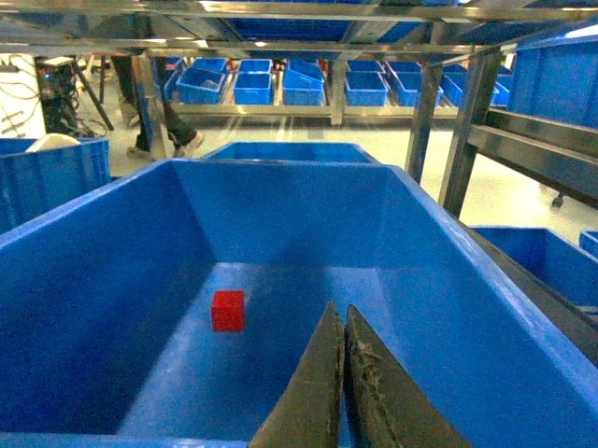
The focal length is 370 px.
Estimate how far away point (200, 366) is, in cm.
39.5
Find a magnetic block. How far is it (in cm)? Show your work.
Location: (228, 310)
Endpoints: (227, 290), (227, 331)
Size in pixels = 331 - 290 = 41 px
Actual size ≈ 4.9 cm
Distance = focal length · actual size / size in pixels = 370 · 4.9 / 41 = 44.2 cm
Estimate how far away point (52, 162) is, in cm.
77.3
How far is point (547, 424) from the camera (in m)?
0.172
